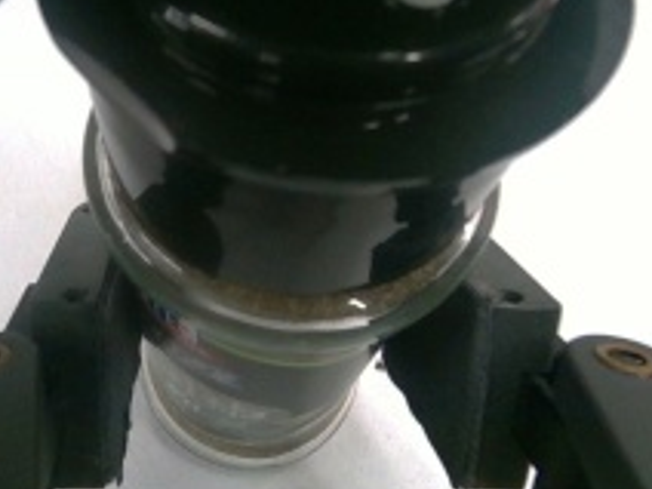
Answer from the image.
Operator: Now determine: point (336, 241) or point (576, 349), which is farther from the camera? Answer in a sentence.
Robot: The farther one is point (576, 349).
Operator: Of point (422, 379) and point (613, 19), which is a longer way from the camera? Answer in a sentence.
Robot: That's point (422, 379).
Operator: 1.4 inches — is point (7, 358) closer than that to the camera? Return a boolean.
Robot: False
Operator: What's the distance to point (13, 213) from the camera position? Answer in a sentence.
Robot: The depth is 5.5 inches.
